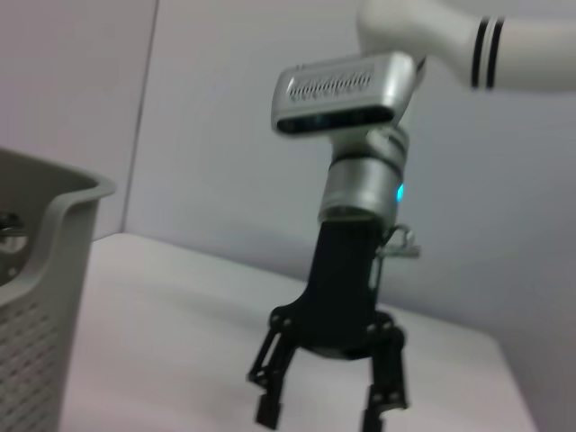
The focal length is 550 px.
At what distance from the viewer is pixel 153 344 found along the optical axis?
0.531 metres

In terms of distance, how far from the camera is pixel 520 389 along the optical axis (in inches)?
32.04

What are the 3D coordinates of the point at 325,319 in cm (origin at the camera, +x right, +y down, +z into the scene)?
(2.9, 6.7, 36.6)

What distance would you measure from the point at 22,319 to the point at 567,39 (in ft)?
1.373

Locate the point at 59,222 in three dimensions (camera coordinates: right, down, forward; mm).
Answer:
(-99, 1, 245)

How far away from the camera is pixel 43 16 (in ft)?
1.904

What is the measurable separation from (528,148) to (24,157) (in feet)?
2.131

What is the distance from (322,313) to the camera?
36.9 cm

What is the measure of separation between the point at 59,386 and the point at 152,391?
0.156 meters

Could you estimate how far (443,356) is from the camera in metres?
0.664

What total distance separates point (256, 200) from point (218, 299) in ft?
0.683

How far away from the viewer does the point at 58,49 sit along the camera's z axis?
0.618m

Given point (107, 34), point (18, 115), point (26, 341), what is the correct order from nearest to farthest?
point (26, 341), point (18, 115), point (107, 34)

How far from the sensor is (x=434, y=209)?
792 millimetres

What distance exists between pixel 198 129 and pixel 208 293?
26.7cm

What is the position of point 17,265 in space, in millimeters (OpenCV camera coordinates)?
(-164, 29, 344)

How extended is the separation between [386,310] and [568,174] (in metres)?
0.310

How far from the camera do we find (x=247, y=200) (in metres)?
0.834

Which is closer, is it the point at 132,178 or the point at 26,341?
the point at 26,341

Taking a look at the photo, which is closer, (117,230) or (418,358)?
(418,358)

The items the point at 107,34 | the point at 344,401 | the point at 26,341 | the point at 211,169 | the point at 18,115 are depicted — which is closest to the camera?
the point at 26,341

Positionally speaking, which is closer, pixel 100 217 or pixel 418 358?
pixel 418 358

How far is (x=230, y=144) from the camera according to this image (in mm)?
820
